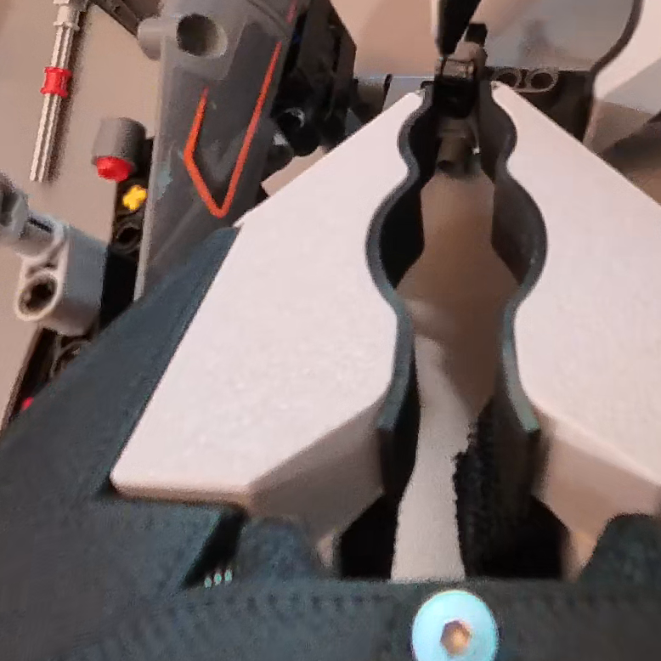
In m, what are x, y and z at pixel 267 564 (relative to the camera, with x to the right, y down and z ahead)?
(-0.004, 0.018, 0.065)

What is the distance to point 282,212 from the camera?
99 mm

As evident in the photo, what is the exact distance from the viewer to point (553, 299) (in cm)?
8.0

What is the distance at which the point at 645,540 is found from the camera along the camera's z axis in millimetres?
60

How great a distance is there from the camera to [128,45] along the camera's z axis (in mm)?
209

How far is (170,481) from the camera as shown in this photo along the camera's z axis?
0.073 metres

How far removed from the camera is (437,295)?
171mm

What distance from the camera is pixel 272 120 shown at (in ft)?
0.439

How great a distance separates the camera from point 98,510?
0.236ft

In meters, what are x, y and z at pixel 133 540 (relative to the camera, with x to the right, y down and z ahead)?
(-0.016, 0.016, 0.069)

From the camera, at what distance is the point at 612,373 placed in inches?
2.85
